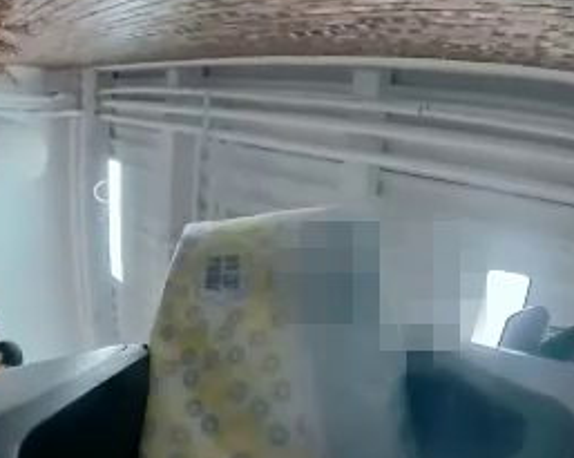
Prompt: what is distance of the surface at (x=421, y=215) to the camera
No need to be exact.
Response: 205 centimetres

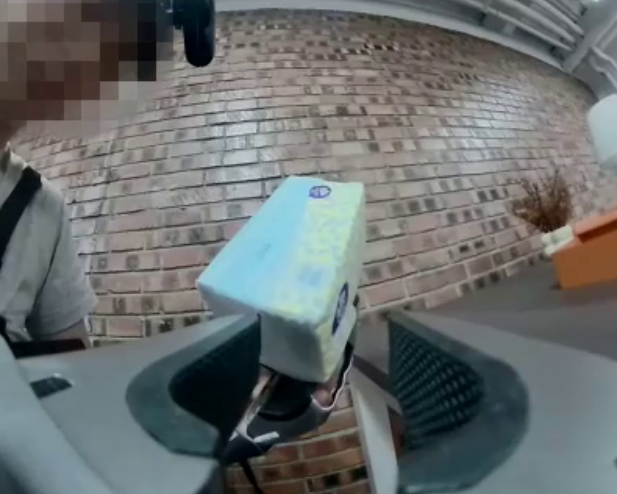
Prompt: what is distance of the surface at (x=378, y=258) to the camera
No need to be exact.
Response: 63 centimetres

